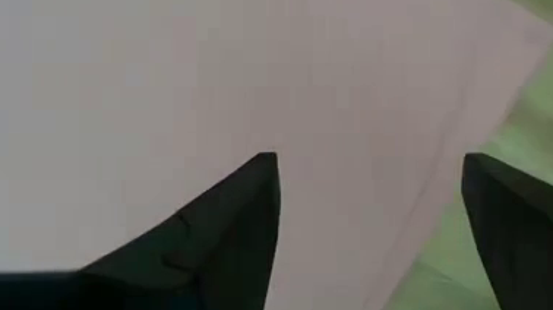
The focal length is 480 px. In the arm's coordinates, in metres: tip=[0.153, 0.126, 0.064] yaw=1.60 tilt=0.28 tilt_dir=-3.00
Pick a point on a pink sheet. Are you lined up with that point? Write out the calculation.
Pink sheet: at (132, 48)
Where the gripper would land: (366, 123)
Offset right in the image ~ -0.091 m
Offset up in the image ~ 0.029 m
Image right, in the arm's axes = (cos(yaw), sin(yaw)) = (cos(1.60), sin(1.60)) = (-0.029, 1.000)
Image up, in the arm's axes = (-sin(yaw), cos(yaw)) = (-1.000, -0.029)
Move = offset right * image right + offset up * image up = -0.091 * (-0.029, 1.000) + 0.029 * (-1.000, -0.029) = (-0.026, -0.092) m
Goal = tip + move = (0.153, 0.126) + (-0.026, -0.092) = (0.127, 0.034) m
Distance to move = sqrt((-0.026)**2 + (-0.092)**2) = 0.096 m
Lined up (within 0.02 m)? 0.096 >= 0.02, so no
